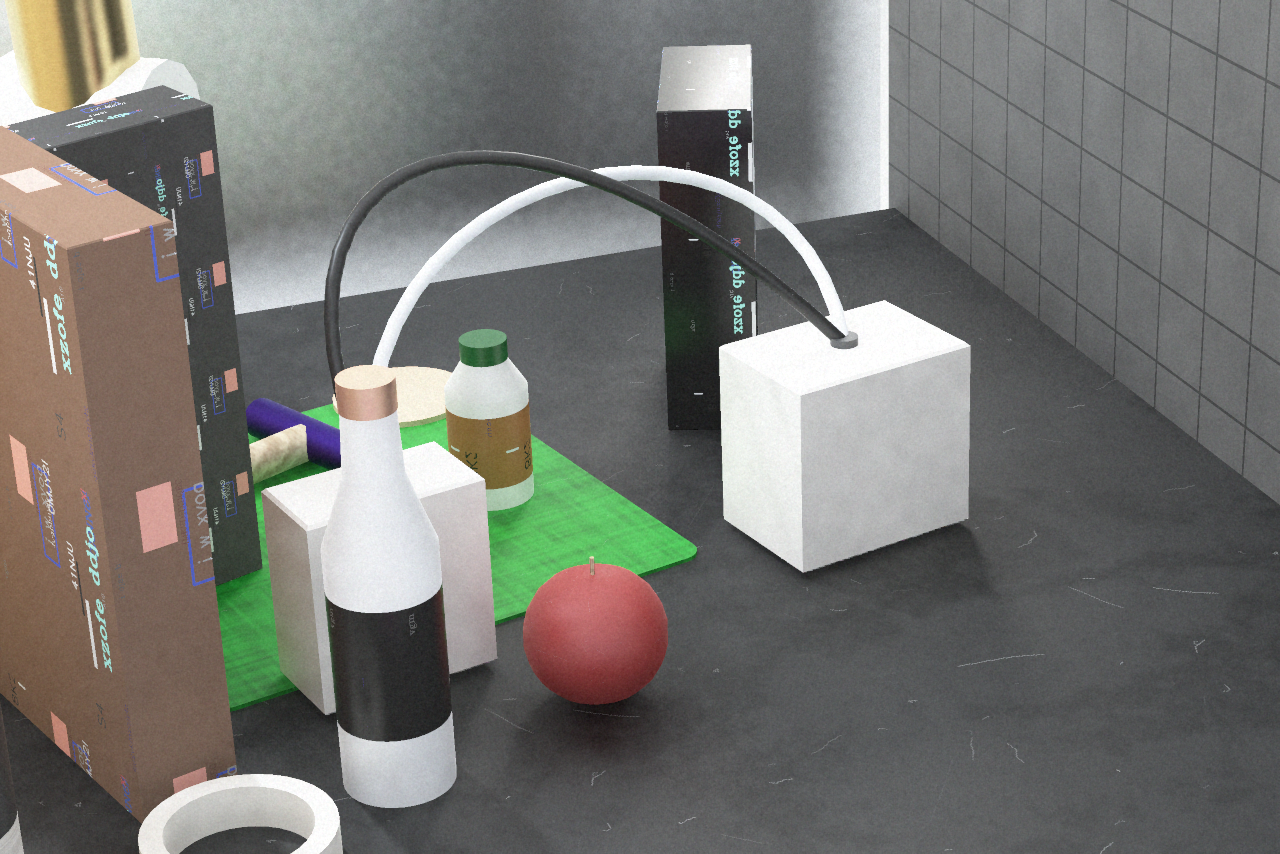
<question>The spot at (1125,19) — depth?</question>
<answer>about 1.78 m</answer>
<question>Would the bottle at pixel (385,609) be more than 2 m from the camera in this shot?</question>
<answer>nope</answer>
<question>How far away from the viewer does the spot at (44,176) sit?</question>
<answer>about 1.38 m</answer>
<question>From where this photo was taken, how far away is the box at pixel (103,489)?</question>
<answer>about 1.34 m</answer>
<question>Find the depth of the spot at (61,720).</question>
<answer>about 1.48 m</answer>
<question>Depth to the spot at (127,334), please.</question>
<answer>about 1.32 m</answer>
